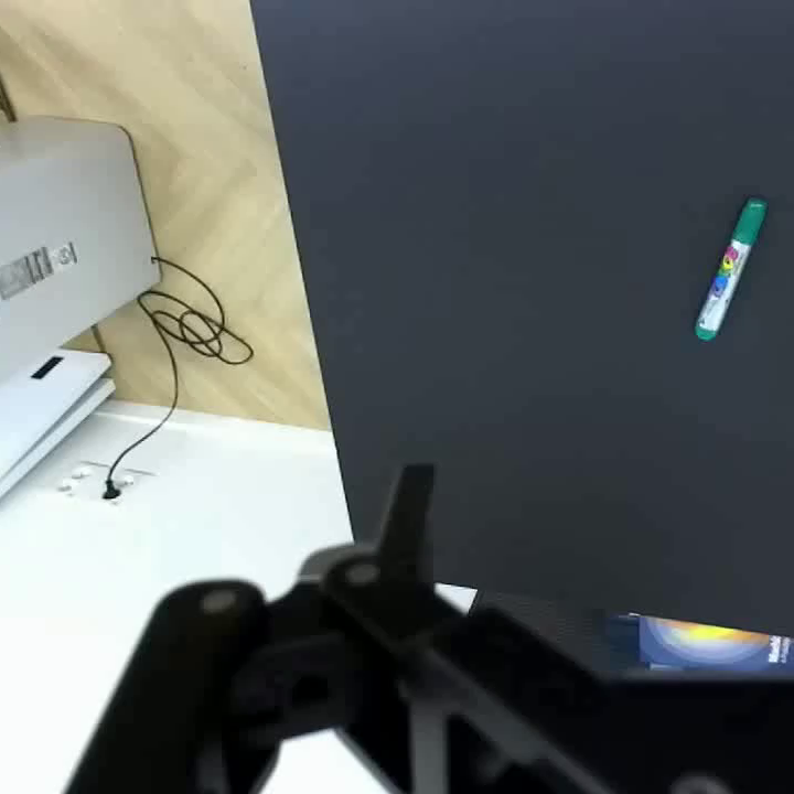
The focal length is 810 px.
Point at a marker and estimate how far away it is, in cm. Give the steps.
Pixel: (751, 218)
Edges: (702, 339), (759, 198)
Size in pixels = √((759 − 702)² + (339 − 198)²) = 152 px
Actual size ≈ 12.0 cm
Distance = focal length × actual size / size in pixels = 810 × 12.0 / 152 = 63.9 cm
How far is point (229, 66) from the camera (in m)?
1.48
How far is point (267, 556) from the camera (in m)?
1.53
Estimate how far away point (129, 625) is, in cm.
137.6
